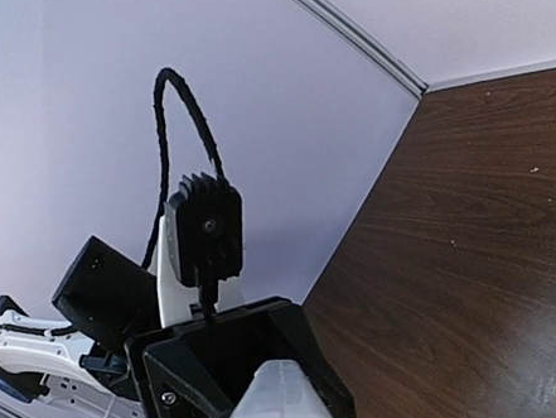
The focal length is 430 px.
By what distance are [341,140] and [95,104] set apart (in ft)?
1.530

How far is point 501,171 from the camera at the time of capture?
19.98 inches

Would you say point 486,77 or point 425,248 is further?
point 486,77

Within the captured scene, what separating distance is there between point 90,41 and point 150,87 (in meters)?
0.145

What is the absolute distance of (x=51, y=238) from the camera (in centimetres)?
67.9

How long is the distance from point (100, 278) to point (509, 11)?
24.00 inches

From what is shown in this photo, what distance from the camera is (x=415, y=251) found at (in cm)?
58.1

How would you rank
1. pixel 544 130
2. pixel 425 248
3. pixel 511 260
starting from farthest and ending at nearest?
pixel 425 248, pixel 544 130, pixel 511 260

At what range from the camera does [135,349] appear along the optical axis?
0.206 metres

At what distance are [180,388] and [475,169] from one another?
512 mm

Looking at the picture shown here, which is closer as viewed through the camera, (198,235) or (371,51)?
(198,235)

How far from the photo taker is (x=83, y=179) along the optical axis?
2.264 feet

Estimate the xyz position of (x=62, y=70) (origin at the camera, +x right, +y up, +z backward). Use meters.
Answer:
(-0.380, 0.243, -0.662)

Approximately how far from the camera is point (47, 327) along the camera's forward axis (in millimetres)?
383

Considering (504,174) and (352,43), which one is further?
(352,43)

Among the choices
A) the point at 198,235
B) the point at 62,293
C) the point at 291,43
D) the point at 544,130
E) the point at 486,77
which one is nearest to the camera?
the point at 198,235

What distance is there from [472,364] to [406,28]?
0.584m

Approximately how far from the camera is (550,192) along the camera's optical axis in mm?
416

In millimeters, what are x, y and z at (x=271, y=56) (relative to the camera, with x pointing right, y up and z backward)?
(-11, 287, -773)

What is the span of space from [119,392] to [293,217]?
52.2cm

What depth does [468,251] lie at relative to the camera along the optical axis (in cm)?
48.9

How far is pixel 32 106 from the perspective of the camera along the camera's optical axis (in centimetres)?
65.1

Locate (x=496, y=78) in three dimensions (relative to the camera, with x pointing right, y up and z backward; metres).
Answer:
(0.358, 0.211, -0.618)
